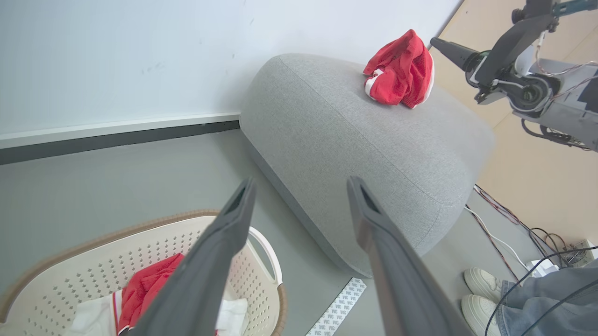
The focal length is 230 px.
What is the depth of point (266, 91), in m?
0.550
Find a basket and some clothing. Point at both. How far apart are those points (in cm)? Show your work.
Basket: at (86, 273), depth ~ 29.6 cm
Clothing: at (399, 68), depth ~ 49.8 cm
Difference in the image plane ~ 64.2 cm
Depth difference = 49.8 - 29.6 = 20.2 cm
Distance = sqrt(difference in the image plane**2 + depth difference**2) = sqrt(64.2**2 + 20.2**2) = 67.3 cm
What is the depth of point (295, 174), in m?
0.531
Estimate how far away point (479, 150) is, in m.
0.619
